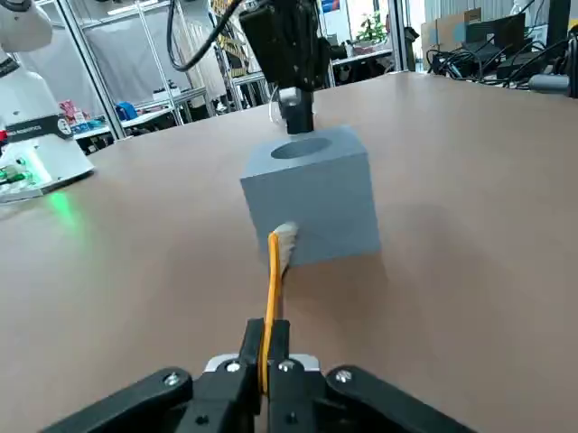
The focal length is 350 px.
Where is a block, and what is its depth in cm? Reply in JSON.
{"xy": [312, 193], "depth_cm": 24.5}
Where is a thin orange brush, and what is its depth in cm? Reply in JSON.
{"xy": [272, 284], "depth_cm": 16.2}
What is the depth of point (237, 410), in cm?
9.9
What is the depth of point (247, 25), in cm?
26.2
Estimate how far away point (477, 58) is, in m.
0.894
